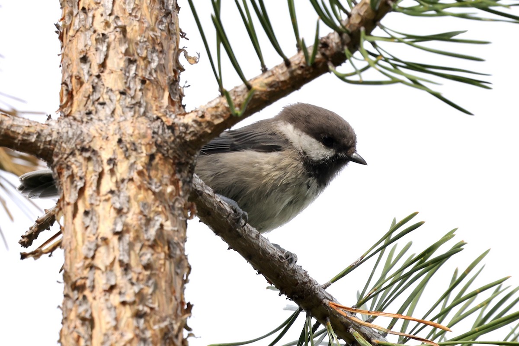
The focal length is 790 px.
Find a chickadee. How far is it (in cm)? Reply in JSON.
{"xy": [262, 163], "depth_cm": 32.0}
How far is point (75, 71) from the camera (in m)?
0.208
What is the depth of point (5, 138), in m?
0.200
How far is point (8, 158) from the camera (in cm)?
26.8
